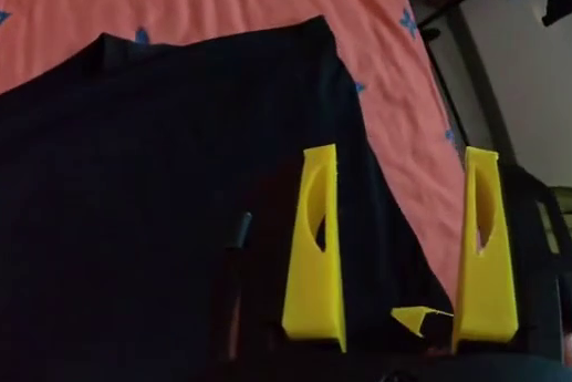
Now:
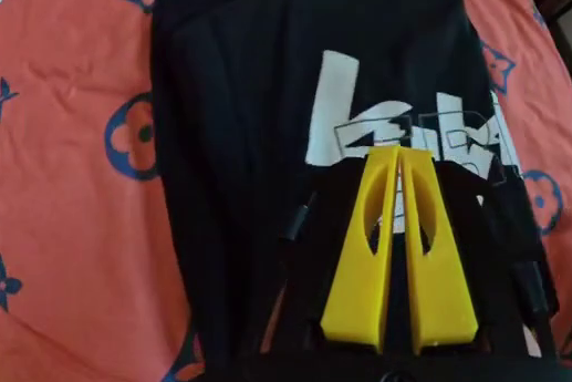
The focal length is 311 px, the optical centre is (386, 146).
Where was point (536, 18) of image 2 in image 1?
[405, 25]
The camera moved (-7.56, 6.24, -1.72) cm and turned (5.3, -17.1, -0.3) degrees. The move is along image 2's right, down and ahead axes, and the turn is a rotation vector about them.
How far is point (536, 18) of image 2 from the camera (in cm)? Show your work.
Same point in image 1: (405, 25)
Lens distortion: too large to triangulate
Depth by eye ~ 39.9 cm
